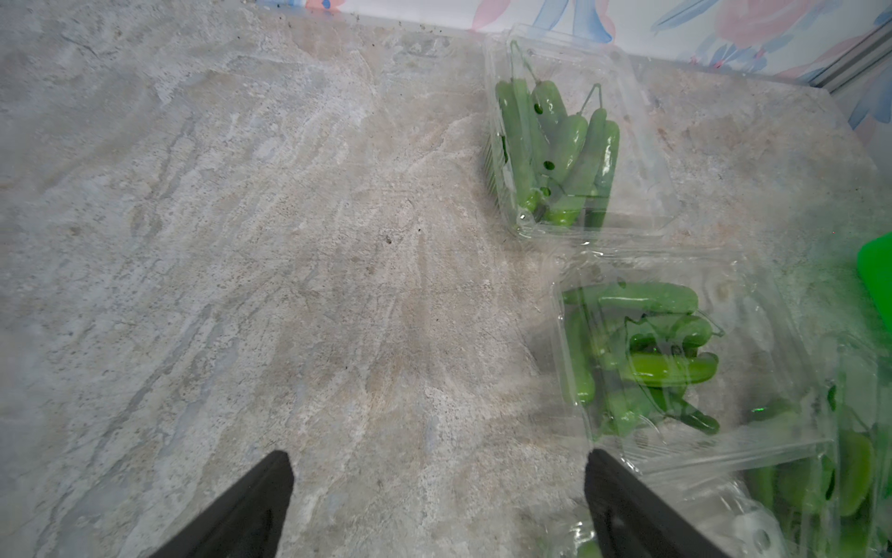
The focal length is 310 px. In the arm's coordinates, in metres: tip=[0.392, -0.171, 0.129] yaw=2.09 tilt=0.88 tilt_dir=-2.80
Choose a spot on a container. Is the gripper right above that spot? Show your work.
Container: pixel (555, 184)
Where the gripper would land: (401, 440)
Offset right in the picture ≈ 0.107 m
Offset up in the picture ≈ 0.168 m
Picture right, in the arm's axes = (cos(yaw), sin(yaw)) = (cos(2.09), sin(2.09)) = (-0.496, 0.868)
Picture up, in the arm's axes = (-sin(yaw), cos(yaw)) = (-0.868, -0.496)
Move = offset right · picture right + offset up · picture up = 0.107 · (-0.496, 0.868) + 0.168 · (-0.868, -0.496) = (-0.199, 0.010) m
Goal = tip + move = (0.392, -0.171) + (-0.199, 0.010) = (0.193, -0.161) m
Distance to move = √((-0.199)² + 0.010²) = 0.199 m
Lined up (within 0.02 m)? 0.199 ≥ 0.02, so no
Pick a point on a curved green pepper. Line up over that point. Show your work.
Curved green pepper: pixel (655, 297)
Where the gripper would land: (401, 440)
Offset right in the picture ≈ 0.172 m
Offset up in the picture ≈ 0.087 m
Picture right, in the arm's axes = (cos(yaw), sin(yaw)) = (cos(2.09), sin(2.09)) = (-0.496, 0.868)
Picture up, in the arm's axes = (-sin(yaw), cos(yaw)) = (-0.868, -0.496)
Move = offset right · picture right + offset up · picture up = 0.172 · (-0.496, 0.868) + 0.087 · (-0.868, -0.496) = (-0.161, 0.106) m
Goal = tip + move = (0.392, -0.171) + (-0.161, 0.106) = (0.231, -0.065) m
Distance to move = √((-0.161)² + 0.106²) = 0.193 m
Lined up before the move (within 0.02 m)? 0.193 ≥ 0.02, so no
